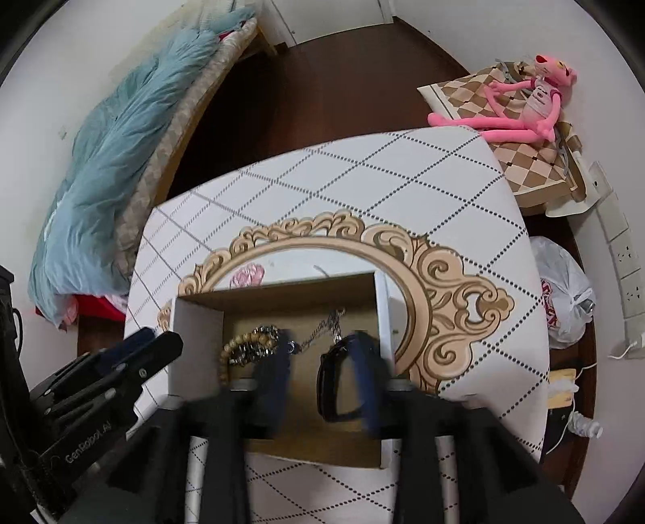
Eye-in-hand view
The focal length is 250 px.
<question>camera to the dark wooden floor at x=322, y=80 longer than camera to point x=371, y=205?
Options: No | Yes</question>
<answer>Yes</answer>
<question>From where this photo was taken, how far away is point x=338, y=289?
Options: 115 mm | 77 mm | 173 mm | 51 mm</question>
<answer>173 mm</answer>
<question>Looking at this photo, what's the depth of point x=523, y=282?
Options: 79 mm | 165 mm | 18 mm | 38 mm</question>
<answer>165 mm</answer>
